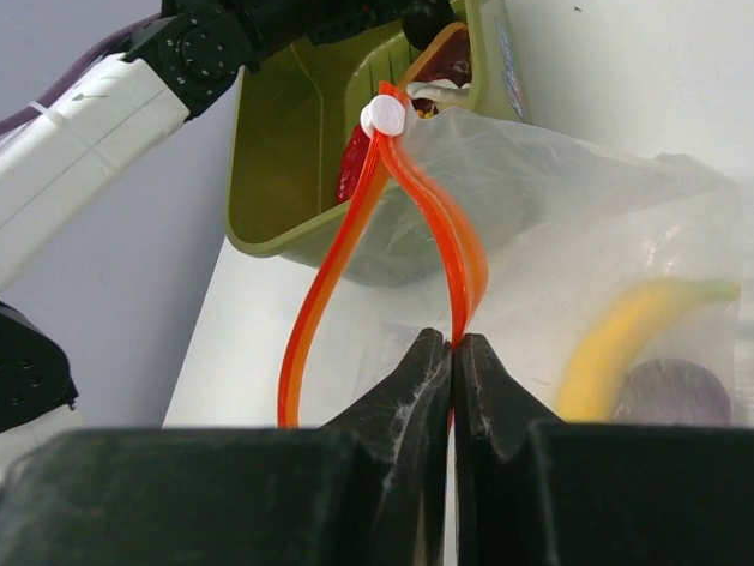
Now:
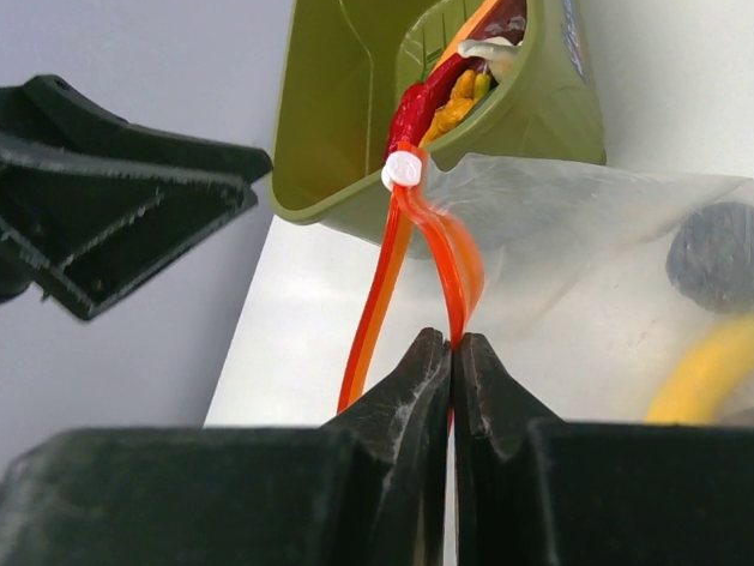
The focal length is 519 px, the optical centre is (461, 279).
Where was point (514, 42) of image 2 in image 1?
[459, 85]
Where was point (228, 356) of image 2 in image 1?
[176, 393]
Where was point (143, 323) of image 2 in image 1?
[84, 363]
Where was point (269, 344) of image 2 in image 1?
[220, 379]
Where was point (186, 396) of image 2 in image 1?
hidden
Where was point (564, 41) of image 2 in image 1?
[505, 87]
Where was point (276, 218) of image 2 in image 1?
[224, 251]
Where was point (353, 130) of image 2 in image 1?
[305, 165]
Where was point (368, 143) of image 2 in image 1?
[320, 177]
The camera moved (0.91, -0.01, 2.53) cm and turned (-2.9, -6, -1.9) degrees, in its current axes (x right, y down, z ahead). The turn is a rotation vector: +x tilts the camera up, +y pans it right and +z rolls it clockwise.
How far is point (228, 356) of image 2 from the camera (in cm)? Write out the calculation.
Same point in image 1: (176, 393)
Lens distortion: small
Corrected for the turn = (176, 393) rotated by (2.9, 6, 1.9) degrees = (242, 353)
Parallax in x = 242 − 228 = 14 px
Pixels from centre = 242 − 461 = -219 px
Depth = (focal length × move right − pixels from centre × move ahead) / parallax = (519 × 0.91 − (-219) × 2.53) / 14 = (472.29 − (-554.07)) / 14 = 1026.36 / 14 = 73.3 cm
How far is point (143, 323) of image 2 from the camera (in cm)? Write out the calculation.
Same point in image 1: (84, 363)
Lens distortion: small
Corrected for the turn = (84, 363) rotated by (2.9, 6, 1.9) degrees = (161, 321)
Parallax in x = 161 − 143 = 18 px
Pixels from centre = 161 − 461 = -300 px
Depth = (focal length × move right − pixels from centre × move ahead) / parallax = (519 × 0.91 − (-300) × 2.53) / 18 = (472.29 − (-759)) / 18 = 1231.29 / 18 = 68.4 cm
